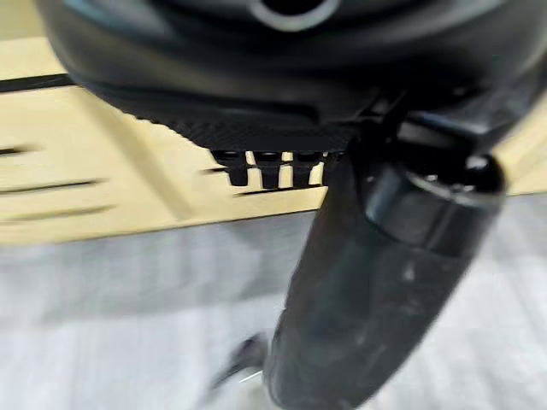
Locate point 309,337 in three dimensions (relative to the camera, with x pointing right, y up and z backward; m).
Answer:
(0.005, -0.030, -0.063)

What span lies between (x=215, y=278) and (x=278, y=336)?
593mm

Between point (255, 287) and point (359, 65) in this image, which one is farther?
point (255, 287)

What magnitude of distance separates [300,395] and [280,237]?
606mm

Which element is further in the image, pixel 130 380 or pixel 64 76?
pixel 130 380

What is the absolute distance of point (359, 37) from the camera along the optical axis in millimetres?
42

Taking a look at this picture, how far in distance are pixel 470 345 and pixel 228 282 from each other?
0.575 meters

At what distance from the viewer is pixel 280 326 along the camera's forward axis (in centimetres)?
7.5

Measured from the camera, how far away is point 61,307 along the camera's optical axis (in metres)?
0.592

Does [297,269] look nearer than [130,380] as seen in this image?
Yes

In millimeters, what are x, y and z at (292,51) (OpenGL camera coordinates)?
(1, 28, -44)

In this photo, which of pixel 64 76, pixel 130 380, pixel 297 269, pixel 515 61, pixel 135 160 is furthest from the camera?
pixel 130 380

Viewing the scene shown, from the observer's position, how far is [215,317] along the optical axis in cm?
59.4

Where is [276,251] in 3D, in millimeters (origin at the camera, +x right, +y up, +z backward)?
(-28, -93, -665)

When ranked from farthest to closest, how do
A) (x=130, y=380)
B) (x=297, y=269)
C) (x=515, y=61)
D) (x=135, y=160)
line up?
1. (x=130, y=380)
2. (x=135, y=160)
3. (x=297, y=269)
4. (x=515, y=61)

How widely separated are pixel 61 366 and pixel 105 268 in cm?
21.4

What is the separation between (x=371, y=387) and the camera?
6.6cm

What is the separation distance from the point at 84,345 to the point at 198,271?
10.97 inches

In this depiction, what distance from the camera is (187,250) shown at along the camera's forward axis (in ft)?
2.163

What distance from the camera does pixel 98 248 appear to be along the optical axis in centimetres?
65.3

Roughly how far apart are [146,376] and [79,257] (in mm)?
335

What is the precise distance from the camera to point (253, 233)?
2.243 feet

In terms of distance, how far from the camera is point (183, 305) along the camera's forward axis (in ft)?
1.980
